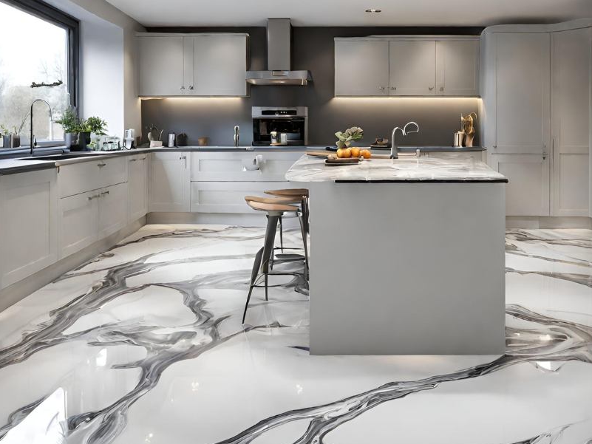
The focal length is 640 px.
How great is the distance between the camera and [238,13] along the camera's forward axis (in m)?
7.12

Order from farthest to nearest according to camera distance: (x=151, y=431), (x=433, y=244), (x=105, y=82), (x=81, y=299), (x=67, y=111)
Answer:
(x=105, y=82)
(x=67, y=111)
(x=81, y=299)
(x=433, y=244)
(x=151, y=431)

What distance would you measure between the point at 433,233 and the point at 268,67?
16.2 ft

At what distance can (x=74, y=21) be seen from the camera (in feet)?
22.6

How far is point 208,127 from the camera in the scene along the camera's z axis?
8.10 meters

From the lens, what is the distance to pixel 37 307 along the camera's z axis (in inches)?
156

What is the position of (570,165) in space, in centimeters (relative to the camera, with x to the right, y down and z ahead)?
(307, -64, 708)

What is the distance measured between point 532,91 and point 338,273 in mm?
5051

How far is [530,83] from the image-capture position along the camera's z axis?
711 centimetres

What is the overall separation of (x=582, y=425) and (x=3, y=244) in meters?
3.11

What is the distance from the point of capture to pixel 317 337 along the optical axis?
3.06 meters

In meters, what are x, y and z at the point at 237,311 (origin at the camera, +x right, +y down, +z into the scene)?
(-0.35, 0.54, 3.85)

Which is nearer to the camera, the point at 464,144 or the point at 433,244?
the point at 433,244

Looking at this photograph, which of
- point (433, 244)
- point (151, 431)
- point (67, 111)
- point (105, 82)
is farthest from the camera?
point (105, 82)

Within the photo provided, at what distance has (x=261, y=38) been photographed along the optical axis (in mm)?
7867

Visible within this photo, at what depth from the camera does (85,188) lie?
5.15 m

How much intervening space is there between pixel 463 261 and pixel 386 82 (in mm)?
4980

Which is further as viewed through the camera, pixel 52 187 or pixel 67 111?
pixel 67 111

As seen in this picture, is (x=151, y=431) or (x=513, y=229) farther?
(x=513, y=229)

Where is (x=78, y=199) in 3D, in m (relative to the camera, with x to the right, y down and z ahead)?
(-1.68, -0.17, 5.00)

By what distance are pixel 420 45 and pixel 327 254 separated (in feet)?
17.0

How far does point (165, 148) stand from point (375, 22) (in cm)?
287

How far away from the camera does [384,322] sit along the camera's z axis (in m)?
3.04
